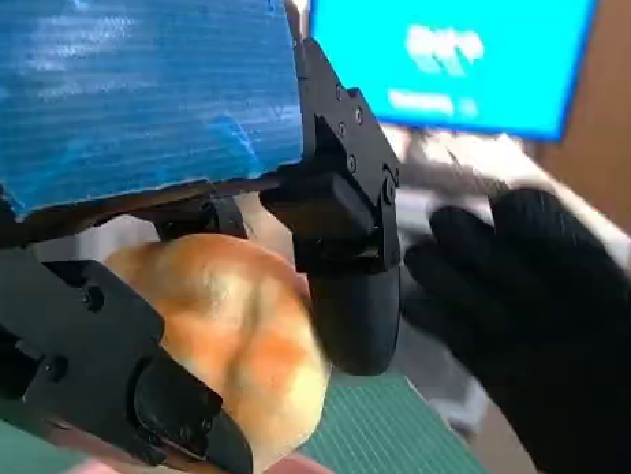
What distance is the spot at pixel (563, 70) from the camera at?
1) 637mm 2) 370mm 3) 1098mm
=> 3) 1098mm
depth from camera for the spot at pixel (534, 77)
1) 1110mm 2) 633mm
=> 1) 1110mm
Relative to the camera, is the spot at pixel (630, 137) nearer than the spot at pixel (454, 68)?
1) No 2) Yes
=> 1) No
